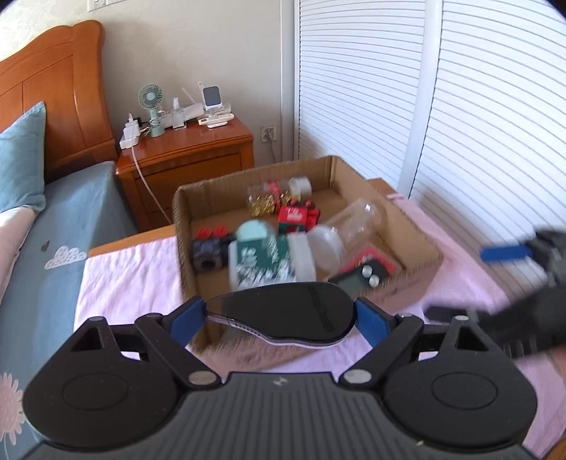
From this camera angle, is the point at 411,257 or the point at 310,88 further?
the point at 310,88

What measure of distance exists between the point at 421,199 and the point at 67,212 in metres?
1.00

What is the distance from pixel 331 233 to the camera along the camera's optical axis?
0.899ft

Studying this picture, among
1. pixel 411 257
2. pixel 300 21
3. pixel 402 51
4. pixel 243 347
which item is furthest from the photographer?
pixel 300 21

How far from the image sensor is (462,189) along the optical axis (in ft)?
1.59

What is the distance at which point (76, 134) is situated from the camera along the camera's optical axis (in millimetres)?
719

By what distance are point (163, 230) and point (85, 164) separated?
0.74 meters

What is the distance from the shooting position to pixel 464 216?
0.50 m

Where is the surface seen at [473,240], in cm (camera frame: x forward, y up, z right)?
(49.1, -0.6, 44.9)

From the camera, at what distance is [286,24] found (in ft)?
3.02

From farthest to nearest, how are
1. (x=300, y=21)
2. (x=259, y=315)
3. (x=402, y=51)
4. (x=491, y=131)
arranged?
1. (x=300, y=21)
2. (x=402, y=51)
3. (x=491, y=131)
4. (x=259, y=315)

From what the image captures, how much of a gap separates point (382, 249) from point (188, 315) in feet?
0.90

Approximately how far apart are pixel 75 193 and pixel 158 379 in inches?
35.00

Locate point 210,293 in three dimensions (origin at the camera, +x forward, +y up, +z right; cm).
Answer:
(28.5, -6.2, -7.7)

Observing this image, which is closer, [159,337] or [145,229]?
[159,337]

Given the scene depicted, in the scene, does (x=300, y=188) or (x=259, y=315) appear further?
(x=300, y=188)

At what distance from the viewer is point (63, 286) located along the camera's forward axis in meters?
0.41

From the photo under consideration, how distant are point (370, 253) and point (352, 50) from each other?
2.475 feet

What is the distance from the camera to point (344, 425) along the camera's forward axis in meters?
0.04

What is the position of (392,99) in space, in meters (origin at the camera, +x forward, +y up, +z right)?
(0.628, 0.396, 0.322)

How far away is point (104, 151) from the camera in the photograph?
2.626ft

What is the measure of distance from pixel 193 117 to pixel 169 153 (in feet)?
0.96

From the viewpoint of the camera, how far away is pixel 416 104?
1.709 feet
